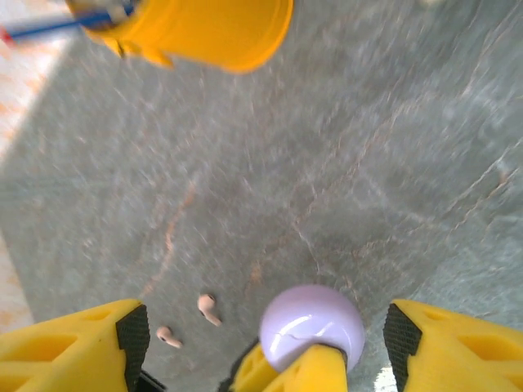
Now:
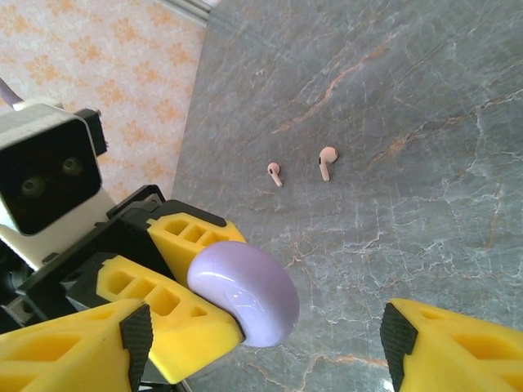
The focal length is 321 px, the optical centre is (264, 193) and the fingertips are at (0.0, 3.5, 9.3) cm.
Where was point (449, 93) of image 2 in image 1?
[266, 219]
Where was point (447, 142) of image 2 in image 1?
[290, 257]
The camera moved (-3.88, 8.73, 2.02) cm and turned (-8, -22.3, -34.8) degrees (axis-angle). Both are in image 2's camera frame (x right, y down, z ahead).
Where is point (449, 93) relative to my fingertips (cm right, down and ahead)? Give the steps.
In image 1: (266, 219)
Lens distortion: small
With the camera's turn undone = (266, 219) rotated by (8, 22.3, 34.8) degrees = (387, 212)
Disparity in y = 212 - 93 = 119 px
Pixels from centre = 212 - 193 = 19 px
Depth = (focal length * move down - pixels from centre * move ahead) / disparity = (321 * 8.73 - 19 * 2.02) / 119 = (2802.33 - 38.38) / 119 = 2763.95 / 119 = 23.2 cm
Right of the camera ≈ 13.6 cm
Down from the camera ≈ -7.3 cm
From the fingertips = (right, down, depth) - fingertips = (13.6, -7.3, 23.2) - (0.0, 3.5, 9.3) = (13.6, -10.8, 13.9) cm
If I closed now, would that point be between the fingertips? no
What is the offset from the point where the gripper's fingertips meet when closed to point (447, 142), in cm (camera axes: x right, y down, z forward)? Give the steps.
In image 1: (290, 257)
Lens distortion: small
With the camera's turn undone = (290, 257) rotated by (8, 22.3, 34.8) degrees = (384, 260)
Disparity in y = 260 - 142 = 118 px
Pixels from centre = 260 - 193 = 67 px
Depth = (focal length * move down - pixels from centre * move ahead) / disparity = (321 * 8.73 - 67 * 2.02) / 118 = (2802.33 - 135.34) / 118 = 2666.99 / 118 = 22.6 cm
Right of the camera ≈ 13.1 cm
Down from the camera ≈ -3.6 cm
From the fingertips = (right, down, depth) - fingertips = (13.1, -3.6, 22.6) - (0.0, 3.5, 9.3) = (13.1, -7.1, 13.3) cm
If I closed now, would that point be between the fingertips? no
